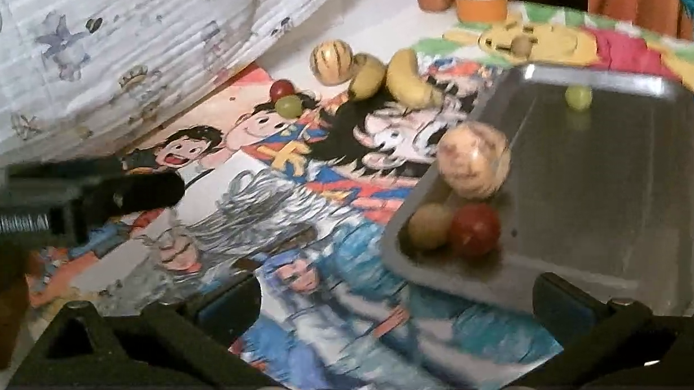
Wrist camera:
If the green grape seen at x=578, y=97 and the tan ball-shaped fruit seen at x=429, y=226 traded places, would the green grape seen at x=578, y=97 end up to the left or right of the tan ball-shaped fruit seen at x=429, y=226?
left
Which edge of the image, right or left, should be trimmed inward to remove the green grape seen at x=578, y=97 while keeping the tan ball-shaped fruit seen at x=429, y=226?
right
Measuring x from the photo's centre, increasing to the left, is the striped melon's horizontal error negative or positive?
negative
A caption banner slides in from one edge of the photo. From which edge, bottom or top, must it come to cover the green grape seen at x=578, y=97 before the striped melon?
top
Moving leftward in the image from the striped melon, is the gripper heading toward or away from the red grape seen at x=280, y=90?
toward
